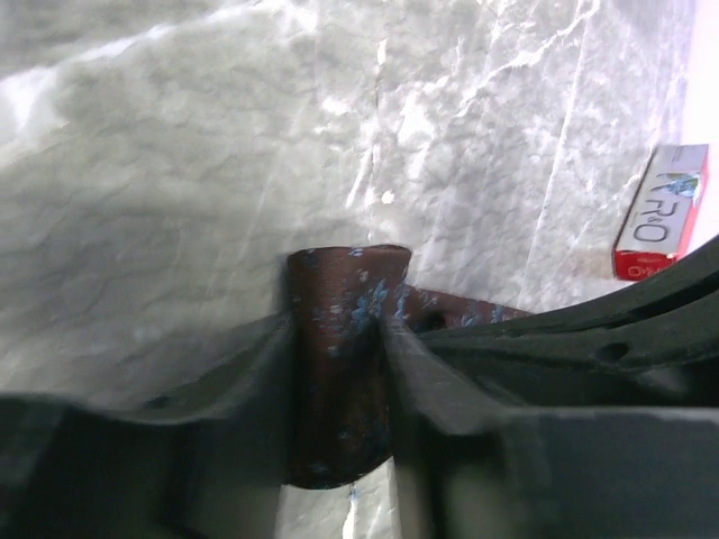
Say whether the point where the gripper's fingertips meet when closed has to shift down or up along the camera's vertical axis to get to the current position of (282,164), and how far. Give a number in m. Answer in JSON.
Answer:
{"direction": "up", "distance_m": 0.053}

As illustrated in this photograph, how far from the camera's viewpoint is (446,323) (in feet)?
0.613

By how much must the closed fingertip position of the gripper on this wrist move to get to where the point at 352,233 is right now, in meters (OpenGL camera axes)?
(0.004, 0.033, -0.021)

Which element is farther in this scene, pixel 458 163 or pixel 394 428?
pixel 458 163

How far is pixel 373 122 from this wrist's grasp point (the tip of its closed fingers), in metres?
0.081

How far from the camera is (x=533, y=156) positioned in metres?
0.275

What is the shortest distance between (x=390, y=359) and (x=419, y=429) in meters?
0.052

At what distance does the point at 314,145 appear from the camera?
0.154 meters

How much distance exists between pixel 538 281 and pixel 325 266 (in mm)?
207

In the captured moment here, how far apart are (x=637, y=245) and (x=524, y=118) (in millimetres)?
215

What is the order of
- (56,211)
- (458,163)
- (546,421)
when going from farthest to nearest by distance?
(458,163)
(56,211)
(546,421)

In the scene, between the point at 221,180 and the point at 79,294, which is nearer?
the point at 79,294

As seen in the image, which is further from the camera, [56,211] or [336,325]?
[336,325]

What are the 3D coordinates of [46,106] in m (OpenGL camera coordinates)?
(-0.071, 0.038, -0.099)

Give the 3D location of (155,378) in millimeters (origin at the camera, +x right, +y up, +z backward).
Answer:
(-57, -30, -122)

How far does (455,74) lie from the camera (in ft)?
0.687

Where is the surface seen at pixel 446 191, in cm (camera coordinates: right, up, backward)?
(4.3, 3.9, -21.2)

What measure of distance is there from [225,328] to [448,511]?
96 millimetres

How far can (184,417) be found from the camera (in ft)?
0.206

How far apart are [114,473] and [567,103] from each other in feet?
1.126

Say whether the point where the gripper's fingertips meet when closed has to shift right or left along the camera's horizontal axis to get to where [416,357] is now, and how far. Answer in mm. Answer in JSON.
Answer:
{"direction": "right", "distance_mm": 20}

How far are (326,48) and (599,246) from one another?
1.056 feet

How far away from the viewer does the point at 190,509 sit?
62mm

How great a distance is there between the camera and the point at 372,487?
19.3 centimetres

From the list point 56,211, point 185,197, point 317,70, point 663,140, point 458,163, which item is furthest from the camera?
point 663,140

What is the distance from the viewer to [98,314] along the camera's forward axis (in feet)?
0.363

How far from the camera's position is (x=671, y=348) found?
10.3 centimetres
